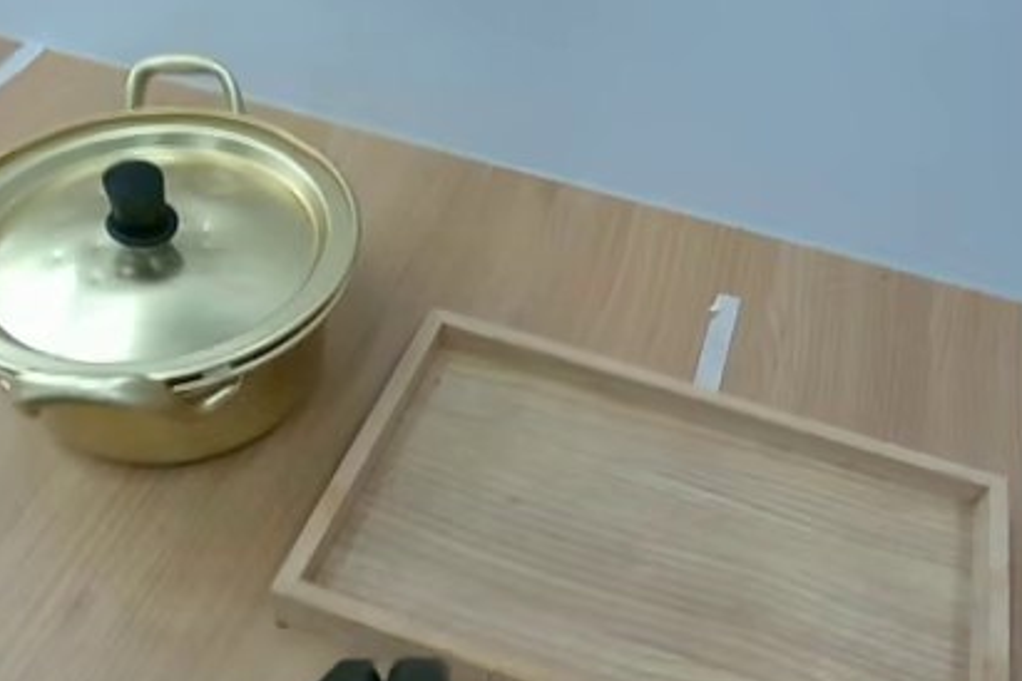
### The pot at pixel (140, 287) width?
16.5 centimeters.

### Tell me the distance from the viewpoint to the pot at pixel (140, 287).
36.5 centimeters.

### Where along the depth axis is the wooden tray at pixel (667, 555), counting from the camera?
38.3 centimeters.

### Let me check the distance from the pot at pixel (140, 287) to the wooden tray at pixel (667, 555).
22.9 centimeters.

